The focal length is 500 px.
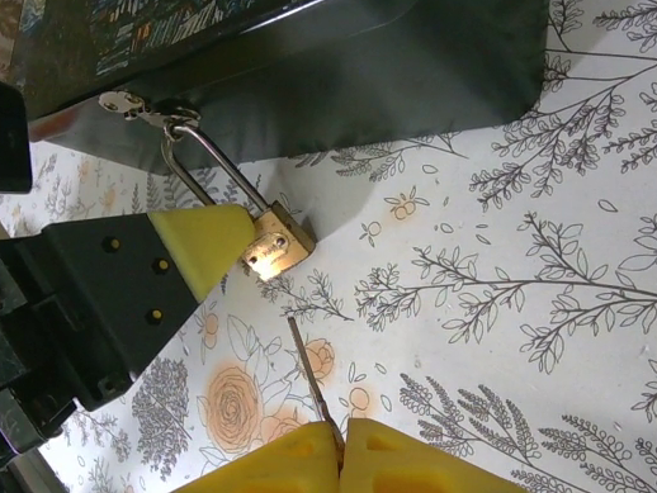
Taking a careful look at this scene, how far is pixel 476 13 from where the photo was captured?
117 mm

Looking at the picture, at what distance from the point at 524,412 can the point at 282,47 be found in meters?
0.12

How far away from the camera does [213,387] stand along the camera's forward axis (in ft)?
0.79

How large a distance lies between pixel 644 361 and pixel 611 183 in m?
0.05

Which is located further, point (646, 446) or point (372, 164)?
point (372, 164)

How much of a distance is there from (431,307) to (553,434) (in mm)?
54

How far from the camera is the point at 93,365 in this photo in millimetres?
171

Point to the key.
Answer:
(307, 366)

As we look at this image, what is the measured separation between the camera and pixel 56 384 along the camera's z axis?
16.5cm

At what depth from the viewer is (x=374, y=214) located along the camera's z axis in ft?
0.63

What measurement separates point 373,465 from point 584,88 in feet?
0.43

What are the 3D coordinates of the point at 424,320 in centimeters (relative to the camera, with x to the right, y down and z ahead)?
(3.3, 2.6, 17.1)

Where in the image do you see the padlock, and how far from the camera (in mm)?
(277, 243), 201 mm

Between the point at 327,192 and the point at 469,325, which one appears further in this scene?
the point at 327,192

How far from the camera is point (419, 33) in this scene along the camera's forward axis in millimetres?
117

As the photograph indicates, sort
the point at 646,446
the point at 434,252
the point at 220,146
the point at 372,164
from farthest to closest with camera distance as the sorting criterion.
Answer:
1. the point at 220,146
2. the point at 372,164
3. the point at 434,252
4. the point at 646,446

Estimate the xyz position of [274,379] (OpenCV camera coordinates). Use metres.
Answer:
(-0.023, 0.058, 0.213)

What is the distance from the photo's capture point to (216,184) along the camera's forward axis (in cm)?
26.6

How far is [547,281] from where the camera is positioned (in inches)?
5.77
